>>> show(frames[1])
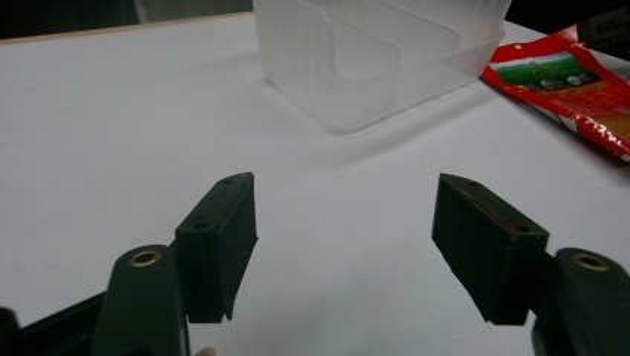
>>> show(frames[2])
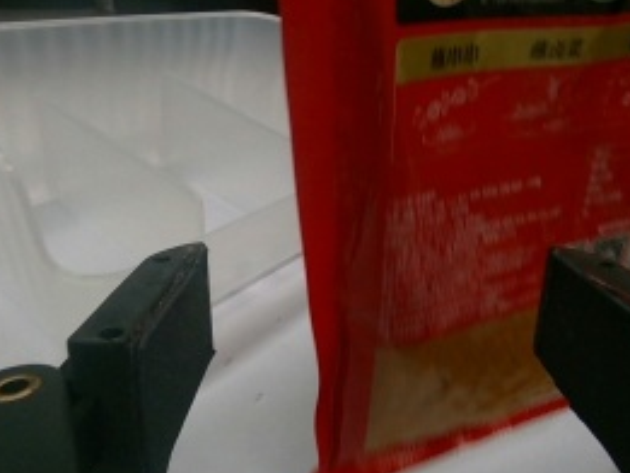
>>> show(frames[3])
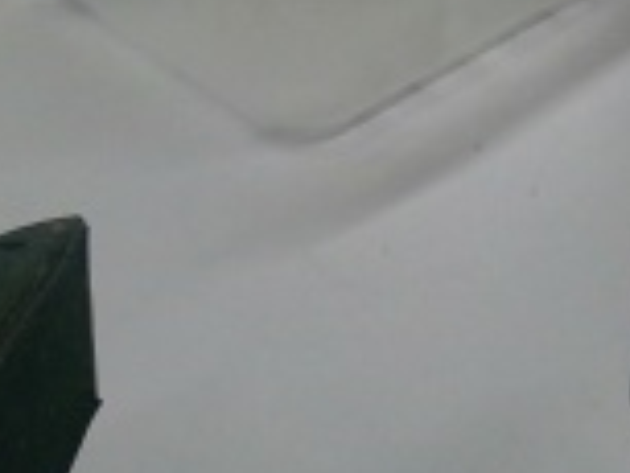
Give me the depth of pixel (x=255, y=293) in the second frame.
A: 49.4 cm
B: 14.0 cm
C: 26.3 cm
C
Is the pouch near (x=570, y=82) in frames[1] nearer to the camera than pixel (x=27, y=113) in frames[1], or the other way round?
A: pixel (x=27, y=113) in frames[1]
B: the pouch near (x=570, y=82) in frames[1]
A
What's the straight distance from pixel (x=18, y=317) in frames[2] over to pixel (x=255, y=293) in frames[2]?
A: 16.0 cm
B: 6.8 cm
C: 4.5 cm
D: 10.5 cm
D
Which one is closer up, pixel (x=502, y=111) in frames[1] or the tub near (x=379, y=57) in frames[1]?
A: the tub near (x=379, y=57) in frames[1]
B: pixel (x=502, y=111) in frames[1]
A
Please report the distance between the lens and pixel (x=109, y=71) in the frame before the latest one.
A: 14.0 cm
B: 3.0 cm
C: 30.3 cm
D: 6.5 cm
C
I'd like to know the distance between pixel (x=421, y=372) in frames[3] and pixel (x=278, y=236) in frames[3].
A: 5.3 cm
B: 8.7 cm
A
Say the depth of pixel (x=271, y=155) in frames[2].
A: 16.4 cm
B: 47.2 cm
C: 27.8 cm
C
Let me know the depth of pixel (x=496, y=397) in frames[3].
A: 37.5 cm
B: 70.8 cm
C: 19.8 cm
C
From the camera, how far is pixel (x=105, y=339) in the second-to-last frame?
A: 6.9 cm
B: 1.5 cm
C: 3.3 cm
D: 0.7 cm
A
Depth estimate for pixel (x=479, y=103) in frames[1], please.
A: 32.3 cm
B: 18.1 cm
A
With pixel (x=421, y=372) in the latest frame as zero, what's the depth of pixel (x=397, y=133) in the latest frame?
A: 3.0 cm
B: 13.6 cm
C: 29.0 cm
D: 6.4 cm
D
